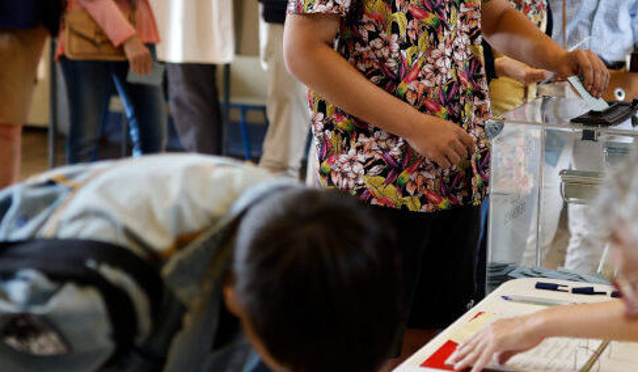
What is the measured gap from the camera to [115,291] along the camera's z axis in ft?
3.90

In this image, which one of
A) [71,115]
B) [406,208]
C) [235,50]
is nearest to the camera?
[406,208]

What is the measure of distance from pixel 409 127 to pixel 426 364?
500 millimetres

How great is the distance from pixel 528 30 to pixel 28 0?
244cm

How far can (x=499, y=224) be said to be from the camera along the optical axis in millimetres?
2531

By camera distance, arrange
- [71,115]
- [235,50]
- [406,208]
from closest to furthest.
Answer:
[406,208] < [71,115] < [235,50]

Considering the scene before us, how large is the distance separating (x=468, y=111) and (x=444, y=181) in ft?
0.43

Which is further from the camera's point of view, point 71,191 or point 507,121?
point 507,121

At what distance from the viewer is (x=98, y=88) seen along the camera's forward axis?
191 inches

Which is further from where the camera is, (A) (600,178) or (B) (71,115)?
(B) (71,115)

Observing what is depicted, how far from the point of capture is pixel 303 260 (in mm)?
1142

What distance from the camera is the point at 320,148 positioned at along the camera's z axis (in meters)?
2.39

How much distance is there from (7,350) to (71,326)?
0.23ft

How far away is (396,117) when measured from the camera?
2.19 meters

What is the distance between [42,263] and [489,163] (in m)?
1.39

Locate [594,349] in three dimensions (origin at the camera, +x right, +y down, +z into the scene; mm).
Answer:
(385, 229, 1867)

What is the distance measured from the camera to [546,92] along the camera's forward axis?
9.88 feet

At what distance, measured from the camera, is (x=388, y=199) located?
231 cm

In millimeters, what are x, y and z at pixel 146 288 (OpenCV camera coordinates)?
(-151, 90, 1213)

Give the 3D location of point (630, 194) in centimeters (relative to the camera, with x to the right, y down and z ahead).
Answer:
(26, 1, 112)

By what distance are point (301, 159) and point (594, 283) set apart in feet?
11.8

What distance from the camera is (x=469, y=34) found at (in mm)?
2409

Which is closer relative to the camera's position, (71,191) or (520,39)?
(71,191)
